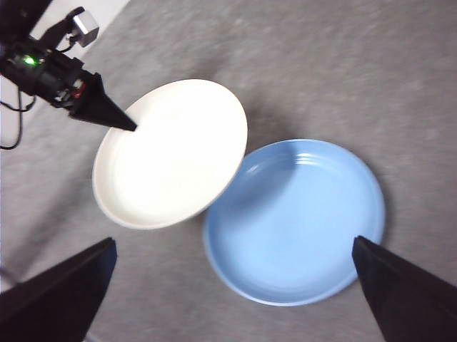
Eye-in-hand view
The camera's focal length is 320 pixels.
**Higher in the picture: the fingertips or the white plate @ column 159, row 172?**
In the picture, the white plate @ column 159, row 172 appears higher than the fingertips.

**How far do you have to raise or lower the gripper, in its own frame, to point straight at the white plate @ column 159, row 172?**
The up/down offset of the white plate @ column 159, row 172 from the tool axis, in gripper coordinates, is 7.2 centimetres down.

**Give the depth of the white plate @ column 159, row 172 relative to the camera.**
Looking through the camera, the white plate @ column 159, row 172 is about 39.1 centimetres away.

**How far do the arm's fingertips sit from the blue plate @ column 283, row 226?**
From the fingertips, the distance to the blue plate @ column 283, row 226 comes to 26.0 centimetres.

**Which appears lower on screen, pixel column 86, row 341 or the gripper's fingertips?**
In the 2D image, pixel column 86, row 341 appears lower than the gripper's fingertips.

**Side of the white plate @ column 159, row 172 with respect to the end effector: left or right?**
With respect to the fingers, the white plate @ column 159, row 172 is located on the left.

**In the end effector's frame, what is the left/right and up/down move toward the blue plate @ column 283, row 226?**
The alignment correction needed for the blue plate @ column 283, row 226 in gripper coordinates is 5.6 centimetres right and 12.5 centimetres down.

